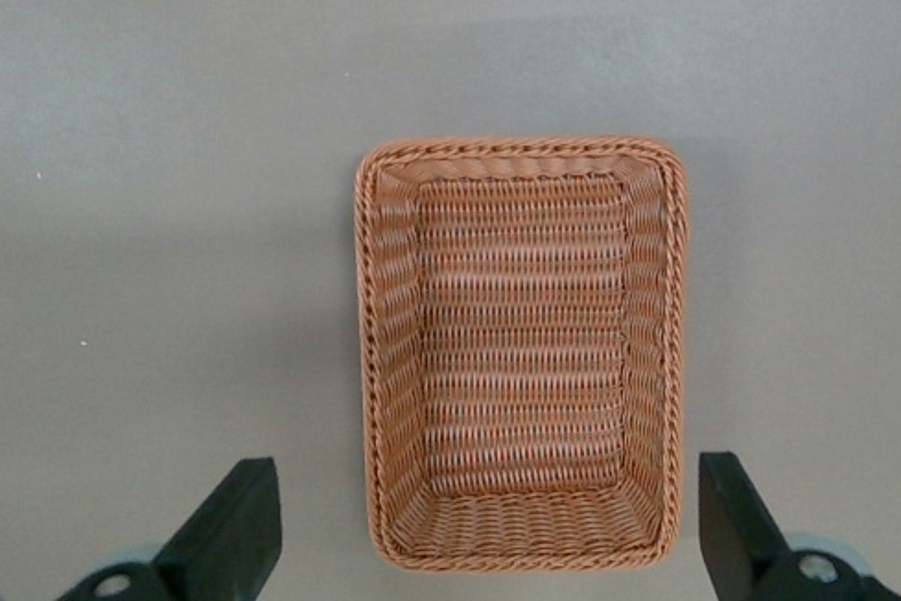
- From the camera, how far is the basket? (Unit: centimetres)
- 56.9 cm.
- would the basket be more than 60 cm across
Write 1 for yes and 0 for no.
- 0
